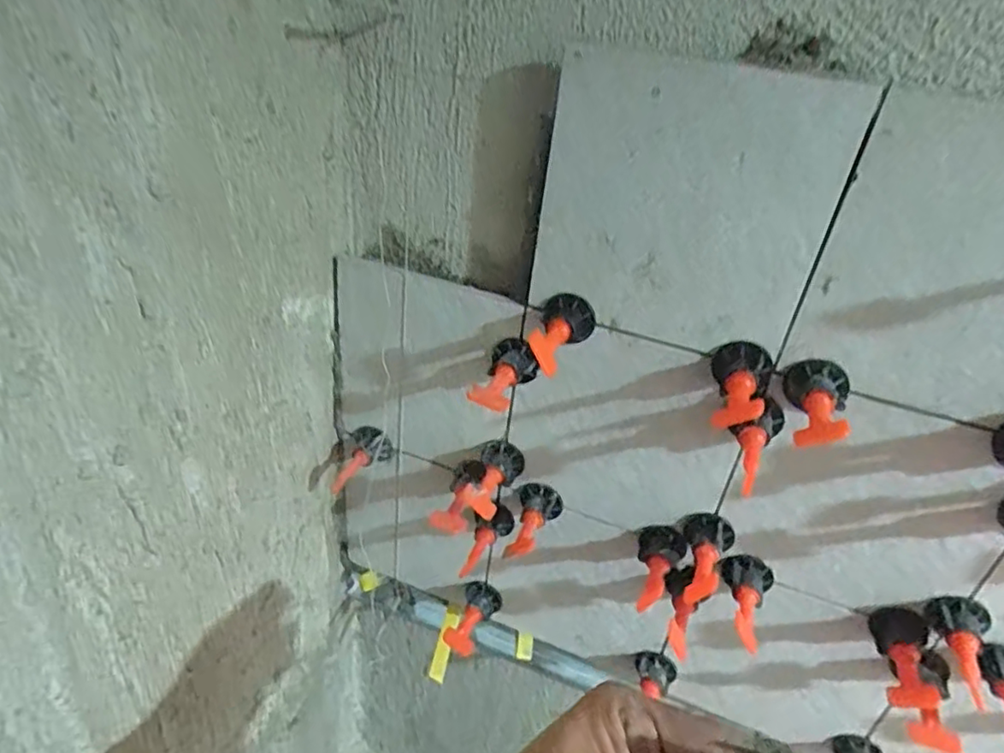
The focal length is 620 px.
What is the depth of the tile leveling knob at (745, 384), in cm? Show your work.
Edges: (741, 340), (741, 424)
Physical size ≈ 4.5 cm
Apparent size = 424 − 340 = 84 px
Distance = focal length × physical size ÷ apparent size = 620 × 4.5 ÷ 84 = 33.2 cm
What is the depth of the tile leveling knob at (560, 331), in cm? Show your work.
Edges: (586, 300), (533, 356)
Physical size ≈ 4.4 cm
Apparent size = √((586 − 533)² + (356 − 300)²) = 77 px
Distance = focal length × physical size ÷ apparent size = 620 × 4.4 ÷ 77 = 35.4 cm
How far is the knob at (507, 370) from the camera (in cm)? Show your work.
Edges: (527, 341), (487, 408)
Physical size ≈ 4.8 cm
Apparent size = √((527 − 487)² + (408 − 341)²) = 78 px
Distance = focal length × physical size ÷ apparent size = 620 × 4.8 ÷ 78 = 38.2 cm
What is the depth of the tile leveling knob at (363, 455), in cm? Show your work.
Edges: (331, 489), (394, 448)
Physical size ≈ 5.8 cm
Apparent size = √((394 − 331)² + (489 − 448)²) = 75 px
Distance = focal length × physical size ÷ apparent size = 620 × 5.8 ÷ 75 = 47.9 cm
